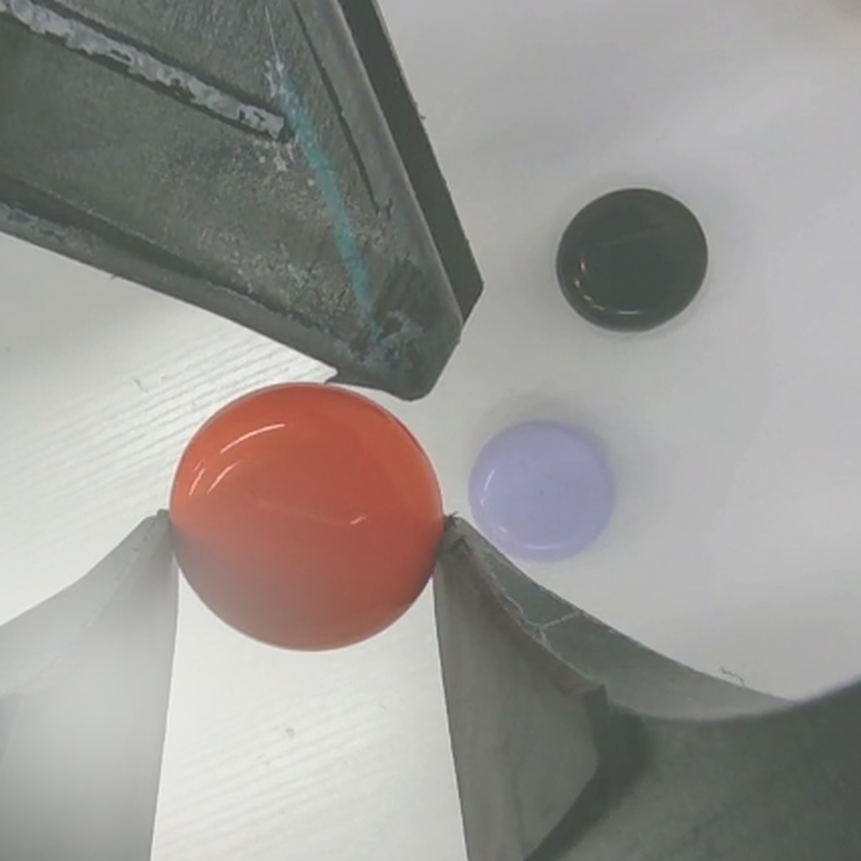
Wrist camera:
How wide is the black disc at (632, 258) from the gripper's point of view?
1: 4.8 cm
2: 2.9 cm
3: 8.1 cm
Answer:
1
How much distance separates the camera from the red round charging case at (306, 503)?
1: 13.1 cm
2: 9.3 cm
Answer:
1
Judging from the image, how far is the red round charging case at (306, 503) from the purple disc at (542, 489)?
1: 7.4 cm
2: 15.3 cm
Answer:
2
